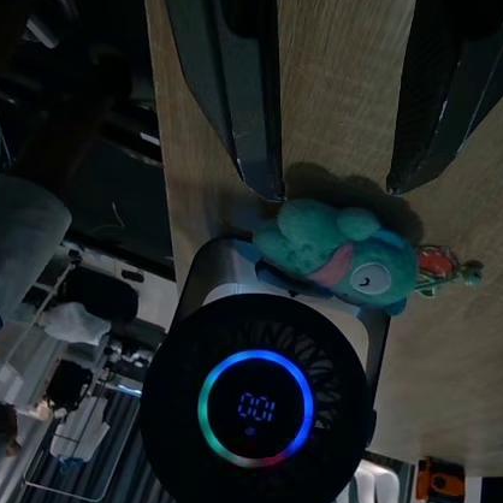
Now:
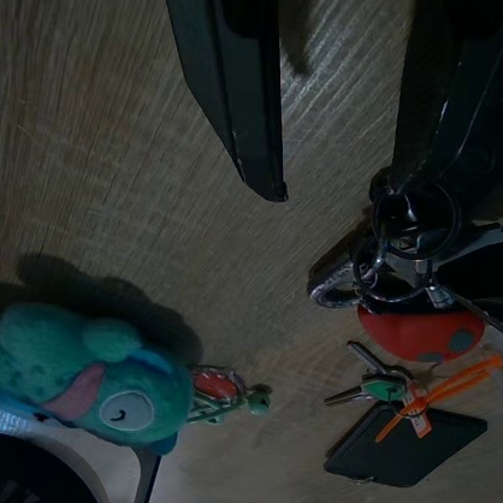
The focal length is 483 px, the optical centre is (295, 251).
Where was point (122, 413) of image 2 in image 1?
[367, 280]
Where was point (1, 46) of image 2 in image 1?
[290, 10]
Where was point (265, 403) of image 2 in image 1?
[478, 276]
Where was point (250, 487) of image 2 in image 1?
[457, 358]
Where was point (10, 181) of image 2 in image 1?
[286, 108]
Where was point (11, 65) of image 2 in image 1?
[295, 23]
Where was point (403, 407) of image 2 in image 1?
out of view
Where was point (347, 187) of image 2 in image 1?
out of view
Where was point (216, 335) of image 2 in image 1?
[436, 217]
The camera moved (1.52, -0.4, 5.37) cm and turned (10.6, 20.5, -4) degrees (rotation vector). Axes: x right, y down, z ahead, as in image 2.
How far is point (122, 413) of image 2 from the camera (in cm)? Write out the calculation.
Same point in image 1: (367, 280)
Lens distortion: small
With the camera's turn undone = (367, 280) rotated by (-10.6, -20.5, 4) degrees = (186, 373)
Shift in x = 186 - 122 = 64 px
Pixels from centre = 186 - 295 = -109 px
Depth = (focal length × move right - pixels from centre × move ahead) / shift = (483 × 1.52 - (-109) × 5.37) / 64 = (734.16 - (-585.33)) / 64 = 1319.49 / 64 = 20.6 cm
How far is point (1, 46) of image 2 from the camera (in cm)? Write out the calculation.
Same point in image 1: (290, 10)
Lens distortion: small
With the camera's turn undone = (290, 10) rotated by (-10.6, -20.5, 4) degrees = (130, 97)
Shift in x = 130 - 1 = 129 px
Pixels from centre = 130 - 295 = -165 px
Depth = (focal length × move right - pixels from centre × move ahead) / shift = (483 × 1.52 - (-165) × 5.37) / 129 = (734.16 - (-886.05)) / 129 = 1620.21 / 129 = 12.6 cm
